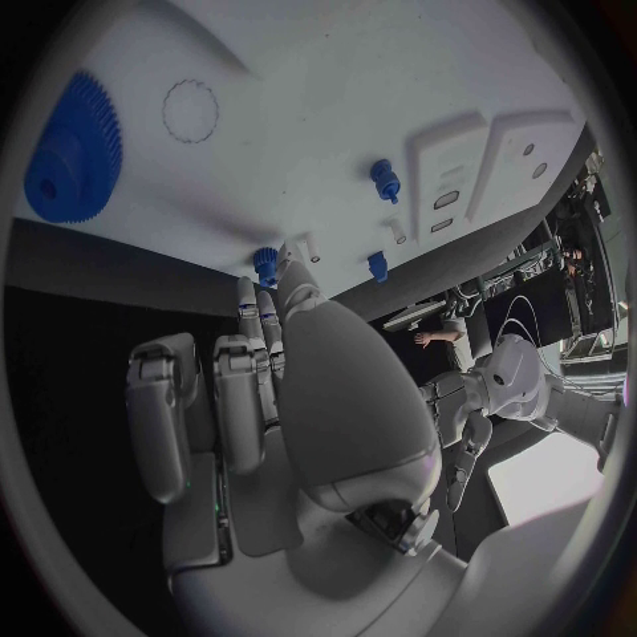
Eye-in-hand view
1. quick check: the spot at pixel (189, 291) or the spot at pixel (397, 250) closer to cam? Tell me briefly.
That would be the spot at pixel (189, 291).
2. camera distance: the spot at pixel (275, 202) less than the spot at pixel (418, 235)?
Yes.
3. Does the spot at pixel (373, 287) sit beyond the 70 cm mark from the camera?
No.
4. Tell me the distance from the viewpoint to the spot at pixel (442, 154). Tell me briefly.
Approximately 7.1 cm.
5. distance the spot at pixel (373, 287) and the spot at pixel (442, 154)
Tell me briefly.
Looks like 24.2 cm.
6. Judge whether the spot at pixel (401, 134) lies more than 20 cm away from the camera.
No.
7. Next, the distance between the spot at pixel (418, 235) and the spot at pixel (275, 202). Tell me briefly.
14.0 cm
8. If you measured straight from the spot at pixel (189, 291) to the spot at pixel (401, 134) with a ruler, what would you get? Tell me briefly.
That's roughly 21.0 cm.
